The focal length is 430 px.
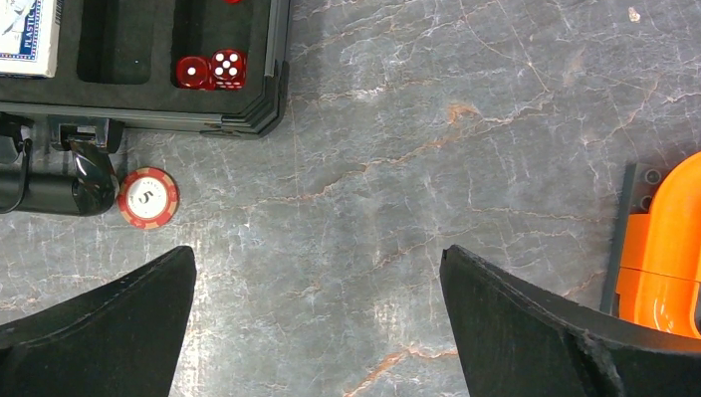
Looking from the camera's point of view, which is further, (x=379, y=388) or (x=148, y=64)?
(x=379, y=388)

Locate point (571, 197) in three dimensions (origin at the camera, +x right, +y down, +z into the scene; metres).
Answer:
(0.136, -0.001, 0.276)

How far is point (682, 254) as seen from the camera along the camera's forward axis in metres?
0.25

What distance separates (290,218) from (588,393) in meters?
0.22

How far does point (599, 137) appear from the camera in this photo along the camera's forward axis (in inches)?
10.96

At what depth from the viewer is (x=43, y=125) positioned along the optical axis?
0.896ft

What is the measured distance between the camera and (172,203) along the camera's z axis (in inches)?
10.61

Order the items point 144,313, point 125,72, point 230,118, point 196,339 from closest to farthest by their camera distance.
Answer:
1. point 144,313
2. point 230,118
3. point 125,72
4. point 196,339

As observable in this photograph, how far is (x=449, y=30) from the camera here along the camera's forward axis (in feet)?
0.92

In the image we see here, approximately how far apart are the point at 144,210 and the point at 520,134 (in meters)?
0.24

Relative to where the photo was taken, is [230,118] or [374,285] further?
[374,285]

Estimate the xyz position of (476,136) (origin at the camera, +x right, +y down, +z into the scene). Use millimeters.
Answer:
(79, -39, 277)

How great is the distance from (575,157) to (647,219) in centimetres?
5.3

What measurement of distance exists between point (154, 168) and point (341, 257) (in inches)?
5.26

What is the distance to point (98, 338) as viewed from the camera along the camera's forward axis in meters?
0.08

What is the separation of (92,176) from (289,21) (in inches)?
5.83

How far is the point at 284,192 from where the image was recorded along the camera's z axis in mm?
273

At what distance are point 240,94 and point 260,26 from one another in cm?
3.8

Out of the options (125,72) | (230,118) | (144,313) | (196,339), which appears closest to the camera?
(144,313)

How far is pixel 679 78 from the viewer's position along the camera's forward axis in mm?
281

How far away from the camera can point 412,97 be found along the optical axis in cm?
27.8

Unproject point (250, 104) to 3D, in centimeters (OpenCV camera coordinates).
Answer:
(-5.3, -4.9, 22.4)

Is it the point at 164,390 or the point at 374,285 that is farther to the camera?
the point at 374,285
